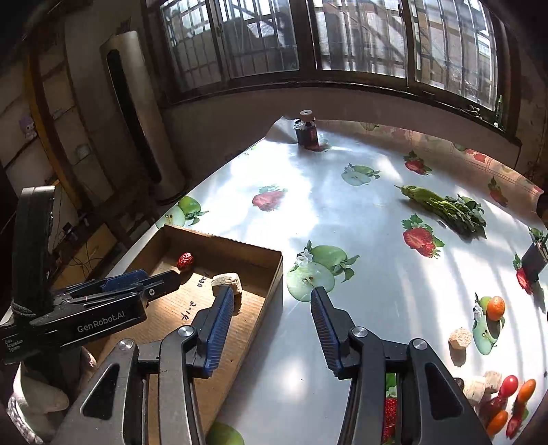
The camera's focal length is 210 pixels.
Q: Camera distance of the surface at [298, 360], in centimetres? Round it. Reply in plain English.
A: The surface at [298, 360] lies at roughly 18 centimetres from the camera.
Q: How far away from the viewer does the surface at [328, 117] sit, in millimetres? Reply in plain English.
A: Along the camera's viewing axis, the surface at [328, 117] is 1031 millimetres out.
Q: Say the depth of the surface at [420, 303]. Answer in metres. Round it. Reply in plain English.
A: The surface at [420, 303] lies at roughly 0.20 metres from the camera.
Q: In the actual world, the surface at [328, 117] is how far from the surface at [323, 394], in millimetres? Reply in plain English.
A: The surface at [328, 117] and the surface at [323, 394] sit about 1237 millimetres from each other.
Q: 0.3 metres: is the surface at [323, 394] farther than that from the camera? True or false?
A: False
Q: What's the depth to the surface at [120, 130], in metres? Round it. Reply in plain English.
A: The surface at [120, 130] sits 1.26 metres from the camera.
